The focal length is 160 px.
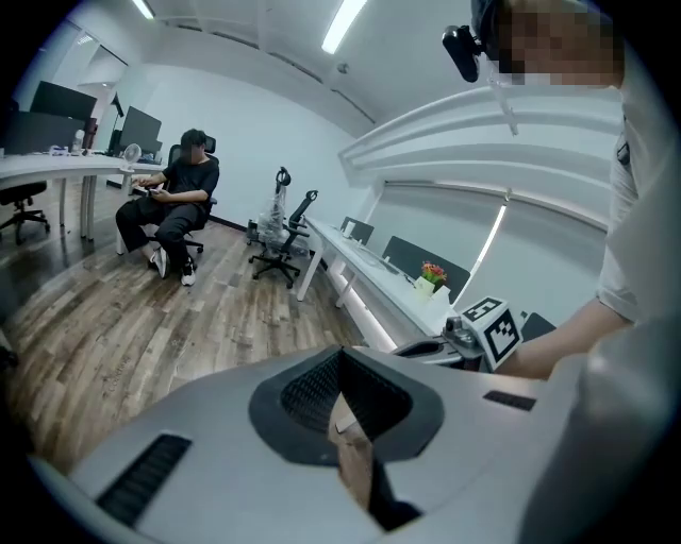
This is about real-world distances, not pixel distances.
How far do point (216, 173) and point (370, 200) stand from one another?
80.36 inches

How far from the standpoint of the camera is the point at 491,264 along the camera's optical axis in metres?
0.927

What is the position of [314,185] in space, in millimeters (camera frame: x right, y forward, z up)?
(-481, 2708, 1521)

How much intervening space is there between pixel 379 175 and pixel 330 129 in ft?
4.486

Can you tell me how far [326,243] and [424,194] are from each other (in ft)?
4.265

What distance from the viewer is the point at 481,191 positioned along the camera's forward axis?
41.56 inches

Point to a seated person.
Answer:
(175, 197)

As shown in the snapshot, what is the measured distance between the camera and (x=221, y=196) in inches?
87.85

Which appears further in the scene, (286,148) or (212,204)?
(286,148)

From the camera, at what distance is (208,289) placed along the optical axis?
108.5 cm

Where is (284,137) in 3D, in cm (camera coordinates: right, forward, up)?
(-94.8, 218.1, 222.0)

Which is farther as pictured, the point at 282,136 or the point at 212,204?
the point at 282,136

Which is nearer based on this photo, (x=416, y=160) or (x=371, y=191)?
(x=416, y=160)

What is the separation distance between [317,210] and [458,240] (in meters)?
2.400

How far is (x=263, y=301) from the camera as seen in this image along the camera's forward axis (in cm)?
134.1

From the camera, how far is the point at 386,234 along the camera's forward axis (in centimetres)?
201.6

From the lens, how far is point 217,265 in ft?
4.681

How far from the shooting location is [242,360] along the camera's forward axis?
2.513ft
